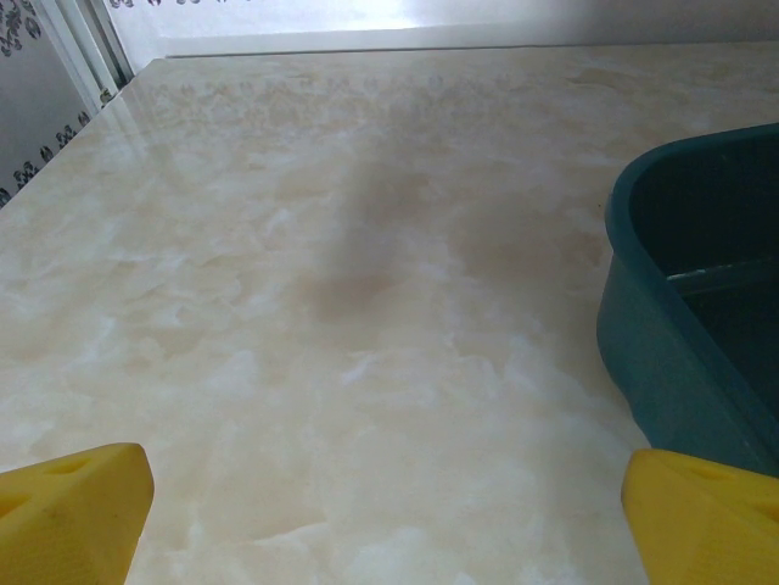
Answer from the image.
How far is the teal bin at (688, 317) laterally from where the fingertips are? Round it. Don't use digits.
=> right by seven centimetres
how far forward must the claw go to be level with the teal bin
Round it. Don't use digits.
=> three centimetres
